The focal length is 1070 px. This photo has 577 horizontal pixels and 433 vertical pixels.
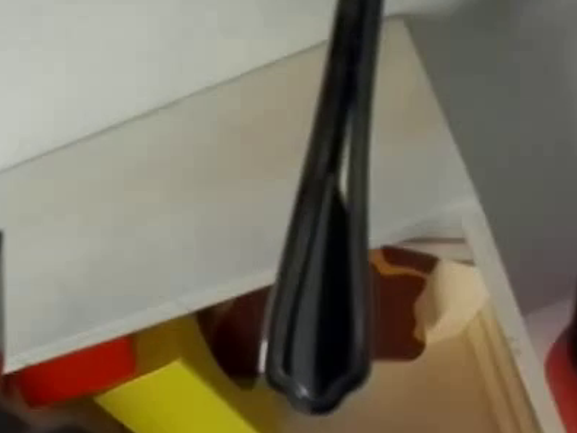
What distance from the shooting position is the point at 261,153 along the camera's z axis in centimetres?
24.4

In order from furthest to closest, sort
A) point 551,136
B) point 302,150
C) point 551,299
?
point 551,299
point 551,136
point 302,150

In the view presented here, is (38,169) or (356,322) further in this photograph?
(38,169)

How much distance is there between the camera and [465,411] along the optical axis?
0.332m

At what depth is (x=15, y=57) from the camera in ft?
0.816

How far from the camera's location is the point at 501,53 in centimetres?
27.4

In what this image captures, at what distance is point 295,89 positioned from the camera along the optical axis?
0.834 ft

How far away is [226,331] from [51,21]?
0.112 meters

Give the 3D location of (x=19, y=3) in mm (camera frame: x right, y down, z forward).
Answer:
(-61, -49, 238)

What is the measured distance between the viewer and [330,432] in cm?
34.0

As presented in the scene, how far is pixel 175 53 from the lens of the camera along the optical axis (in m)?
0.256

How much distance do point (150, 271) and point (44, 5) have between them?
67mm

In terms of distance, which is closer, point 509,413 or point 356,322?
point 356,322

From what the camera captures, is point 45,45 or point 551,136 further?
point 551,136

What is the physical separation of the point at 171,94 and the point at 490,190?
0.098 meters

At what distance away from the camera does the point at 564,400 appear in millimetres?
343

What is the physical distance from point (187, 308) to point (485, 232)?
62 mm

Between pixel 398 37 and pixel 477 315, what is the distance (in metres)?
0.116

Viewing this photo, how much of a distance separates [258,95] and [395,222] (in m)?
0.056

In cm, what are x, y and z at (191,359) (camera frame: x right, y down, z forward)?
(-2.7, 3.9, 29.4)

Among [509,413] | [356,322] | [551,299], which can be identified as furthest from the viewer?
[551,299]

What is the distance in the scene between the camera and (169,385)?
0.967ft

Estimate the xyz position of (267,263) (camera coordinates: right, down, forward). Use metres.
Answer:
(-0.005, 0.009, 0.223)
